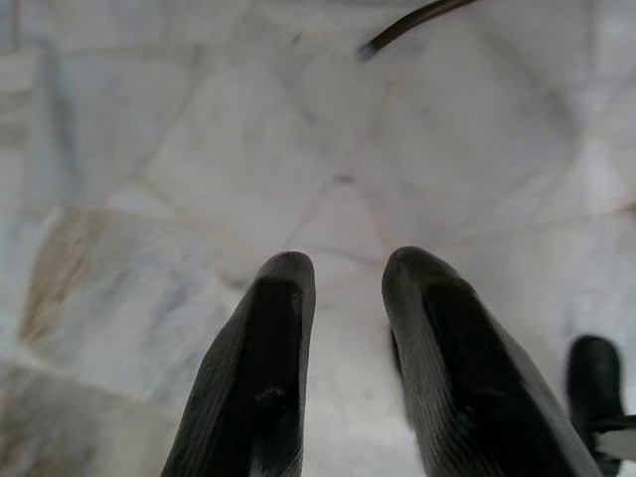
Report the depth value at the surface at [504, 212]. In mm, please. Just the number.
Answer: 681
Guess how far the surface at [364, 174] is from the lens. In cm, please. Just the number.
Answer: 73.4
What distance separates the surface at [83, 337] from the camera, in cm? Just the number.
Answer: 80.2
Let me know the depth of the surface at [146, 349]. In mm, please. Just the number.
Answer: 767
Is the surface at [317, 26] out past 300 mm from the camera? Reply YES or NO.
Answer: YES.
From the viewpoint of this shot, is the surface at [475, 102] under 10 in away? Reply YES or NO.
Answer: NO.
